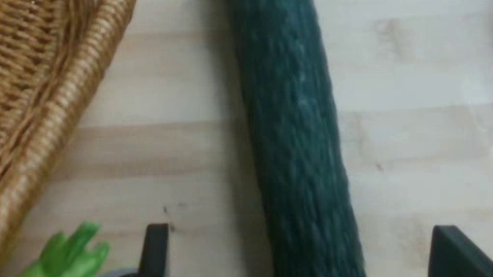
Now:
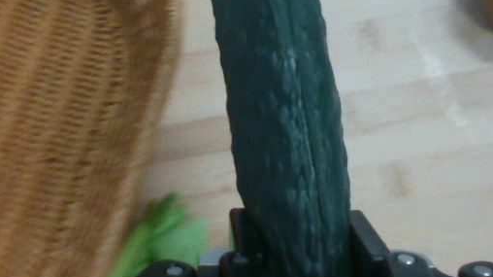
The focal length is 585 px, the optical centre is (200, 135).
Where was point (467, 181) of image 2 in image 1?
out of view
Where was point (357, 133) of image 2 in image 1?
[366, 169]
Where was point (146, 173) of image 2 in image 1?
[62, 193]
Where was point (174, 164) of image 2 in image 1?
[105, 184]
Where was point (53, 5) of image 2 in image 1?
out of view
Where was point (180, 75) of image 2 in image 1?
[129, 63]
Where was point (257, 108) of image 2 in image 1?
moved
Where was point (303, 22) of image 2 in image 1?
moved
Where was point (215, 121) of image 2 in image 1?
[172, 130]
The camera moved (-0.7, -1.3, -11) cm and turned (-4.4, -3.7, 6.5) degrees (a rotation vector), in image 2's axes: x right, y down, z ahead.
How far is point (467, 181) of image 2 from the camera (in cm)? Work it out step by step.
In image 1: out of view, so can't triangulate
Estimated depth ~ 35.1 cm
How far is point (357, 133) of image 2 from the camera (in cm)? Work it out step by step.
In image 1: (366, 169)
Lens distortion: small
Corrected for the turn = (366, 169) rotated by (4.4, 3.7, -6.5) degrees = (408, 103)
Disparity in x = 408 - 357 = 51 px
Pixels from centre = 408 - 200 = 208 px
Depth = (focal length * move right - pixels from centre * move ahead) / disparity = (585 * (-0.7) - 208 * (-11)) / 51 = (-409.5 - (-2288)) / 51 = 1878.5 / 51 = 36.8 cm
